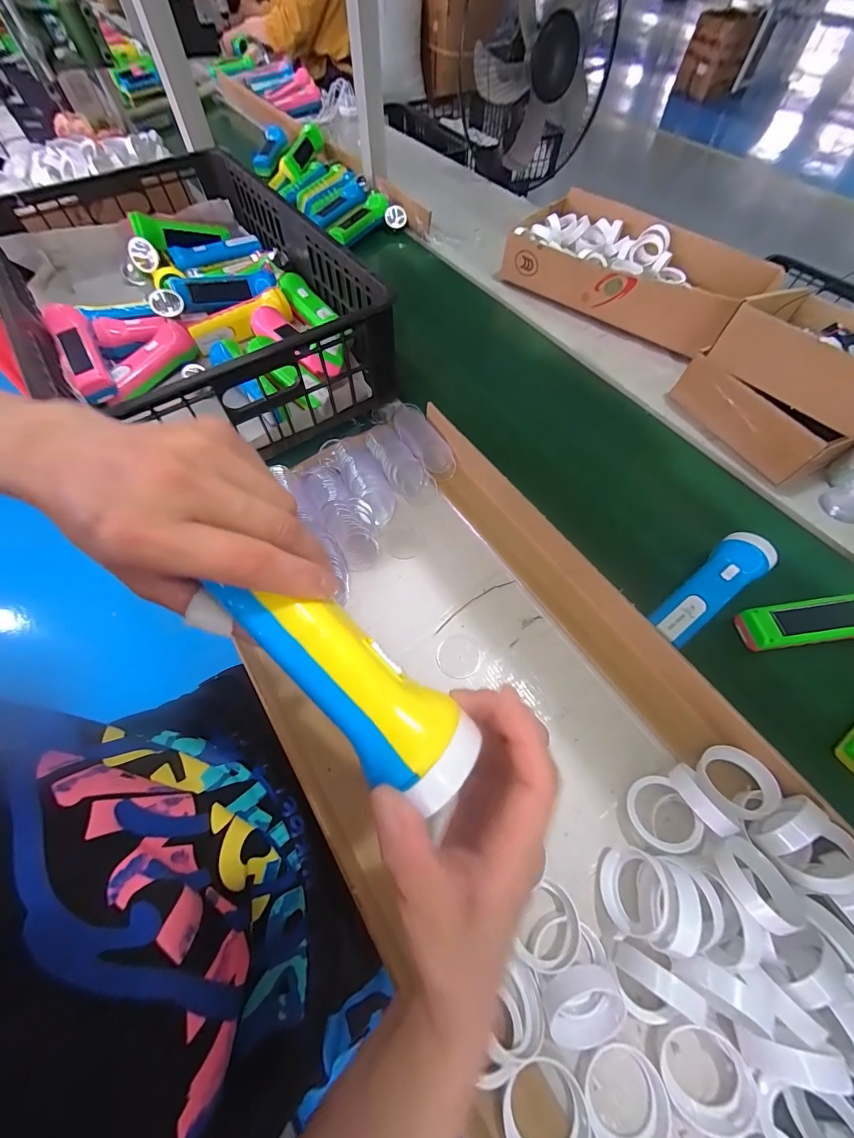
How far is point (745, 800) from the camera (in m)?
0.319
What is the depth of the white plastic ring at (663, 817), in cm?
31.6
